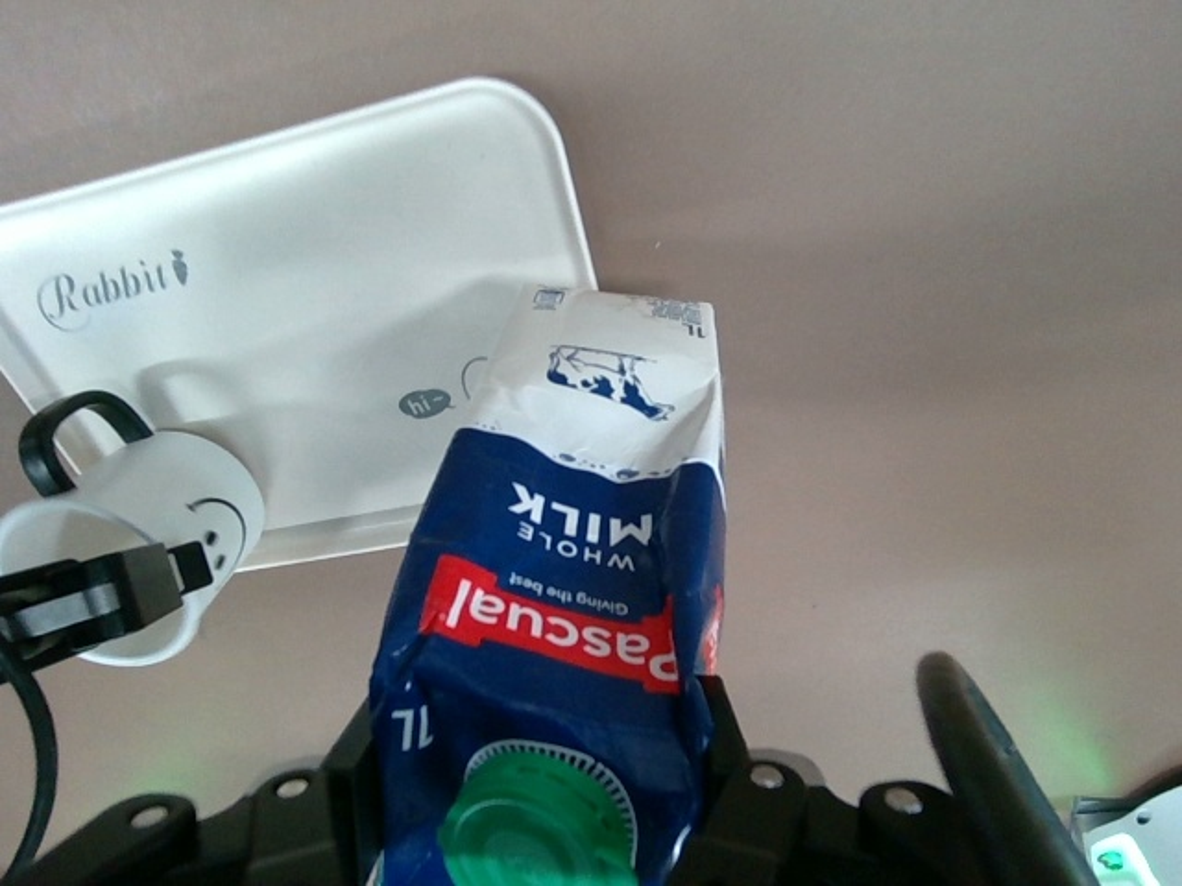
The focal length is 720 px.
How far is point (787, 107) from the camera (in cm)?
29.4
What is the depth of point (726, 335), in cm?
34.8
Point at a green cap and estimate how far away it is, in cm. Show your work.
Position in the image: (530, 820)
Opposite edges: (446, 818), (625, 818)
Span in the image = 625 - 446 = 179 px
Actual span ≈ 3.0 cm
Distance = focal length · actual span / span in the image = 720 · 3.0 / 179 = 12.1 cm
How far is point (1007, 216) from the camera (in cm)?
31.1
